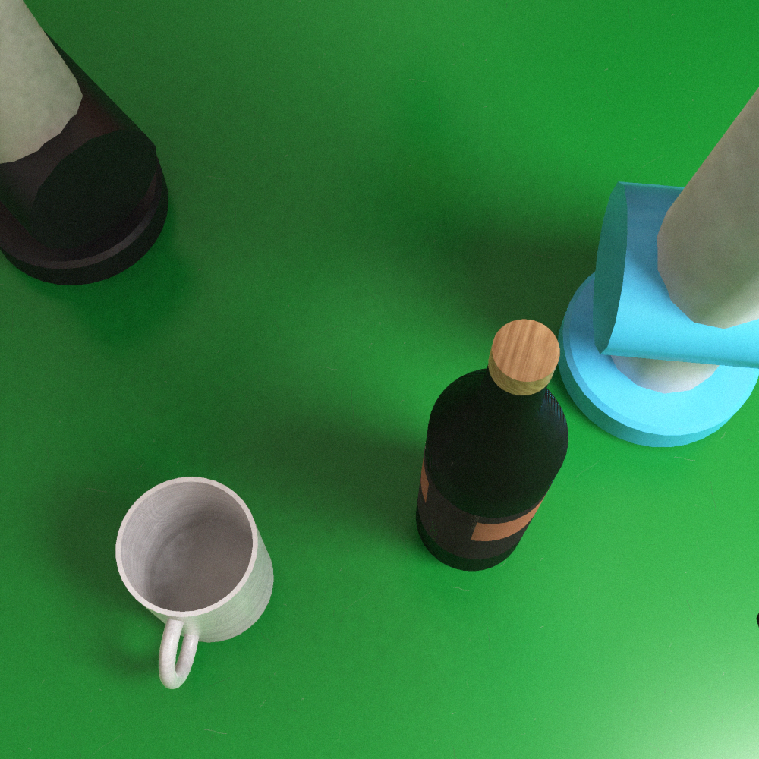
Question: Looking at this photo, what's the depth of the mug seen at (193,566)? Measure in centimeters.
Answer: 74.0 cm

Question: What is the Euclidean distance between the mug seen at (193,566) and the bottle seen at (492,451)? Measure in centimeters.
Answer: 28.4 cm

Question: Which is further off, pixel (114,155) or the bottle seen at (492,451)?
Answer: pixel (114,155)

Question: Say the depth of pixel (237,565). Measure in centimeters.
Answer: 74.0 cm

Question: Which is closer to the camera if you compare pixel (340,606) and pixel (677,174)?
Answer: pixel (340,606)

Question: How far is pixel (7,520) from where the picture was taken? Measure in centimeters.
Answer: 75.5 cm

Question: Tell me how far it is between pixel (7,520) and pixel (8,181). Measure in centimeters.
Answer: 23.3 cm

